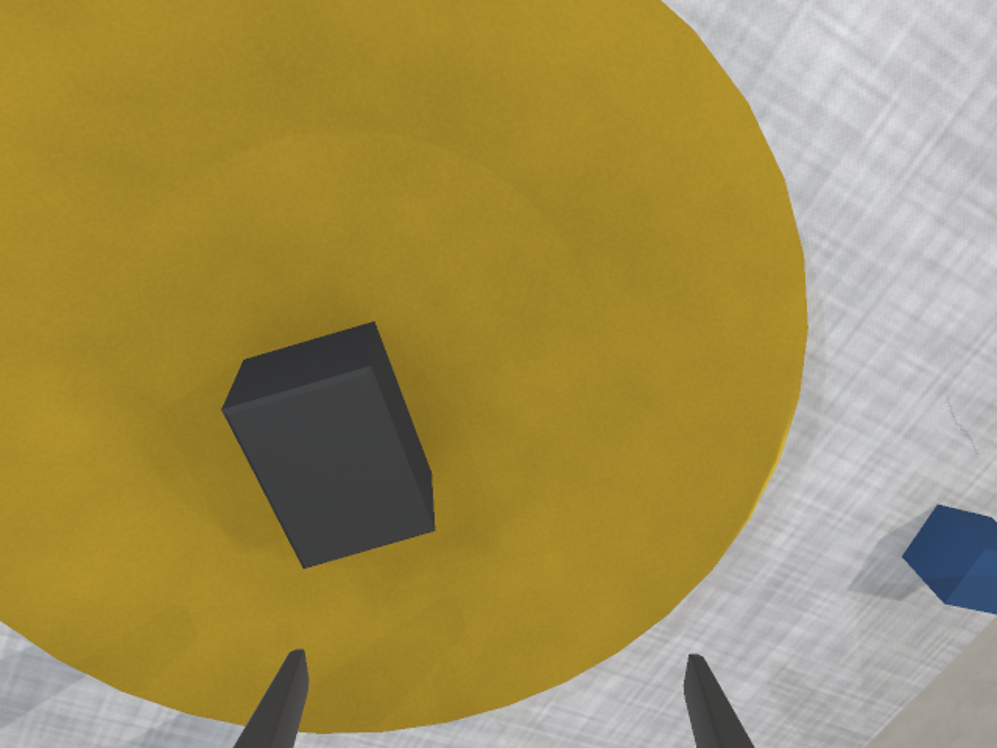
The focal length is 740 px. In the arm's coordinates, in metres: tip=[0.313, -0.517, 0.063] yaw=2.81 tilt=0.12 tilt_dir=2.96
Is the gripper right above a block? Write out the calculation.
Block: pixel (332, 444)
Spot straight below the gripper: (473, 505)
Error right in the picture: about -0.029 m
Error up in the picture: about 0.035 m
Picture right, in the arm's axes = (cos(yaw), sin(yaw)) = (cos(2.81), sin(2.81)) = (-0.946, 0.326)
Picture up, in the arm's axes = (-sin(yaw), cos(yaw)) = (-0.326, -0.946)
Move = error right * picture right + error up * picture up = -0.029 * (-0.946, 0.326) + 0.035 * (-0.326, -0.946) = (0.016, -0.043) m
Target = tip + move = (0.313, -0.517) + (0.016, -0.043) = (0.329, -0.560) m
Distance to move = sqrt(0.016^2 + (-0.043)^2) = 0.046 m
Lined up (within 0.02 m)? 0.046 >= 0.02, so no
